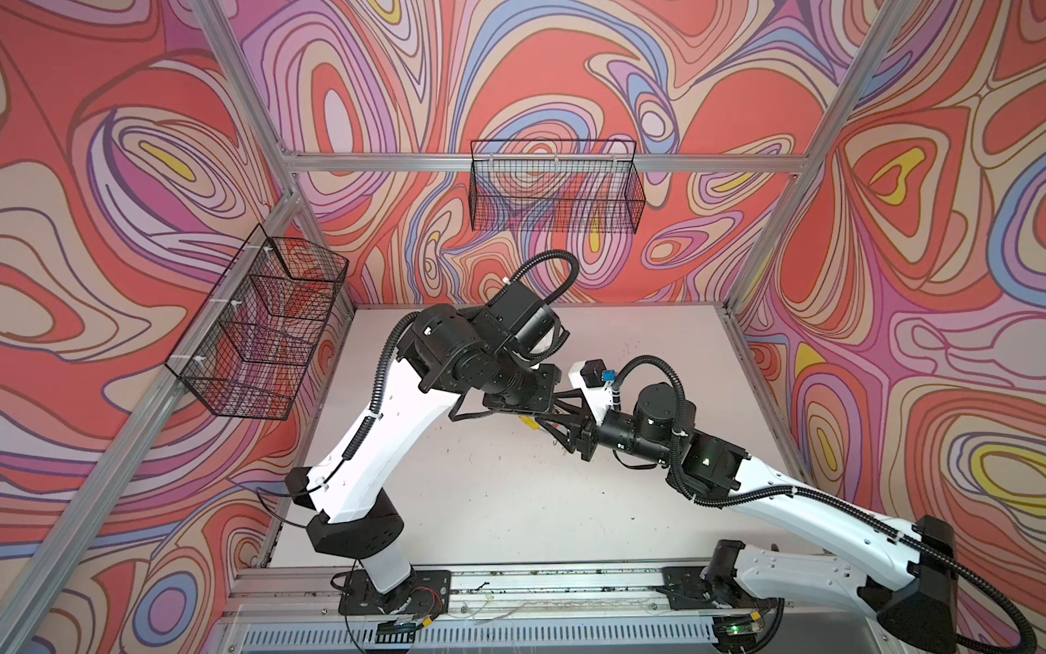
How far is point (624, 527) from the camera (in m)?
0.83
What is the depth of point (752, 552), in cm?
63.8
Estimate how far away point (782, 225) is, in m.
1.05
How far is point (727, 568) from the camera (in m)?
0.65
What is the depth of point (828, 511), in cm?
45.5
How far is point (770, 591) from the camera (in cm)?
59.6
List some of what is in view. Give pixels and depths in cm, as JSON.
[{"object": "aluminium frame extrusion", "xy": [279, 140], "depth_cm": 87.7}]
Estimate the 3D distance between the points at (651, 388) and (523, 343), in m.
0.20
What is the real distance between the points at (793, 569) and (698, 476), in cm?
22.5
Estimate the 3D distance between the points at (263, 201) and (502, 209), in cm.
54.2
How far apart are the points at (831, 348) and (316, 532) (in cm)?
101.5
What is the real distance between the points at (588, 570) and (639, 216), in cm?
72.5
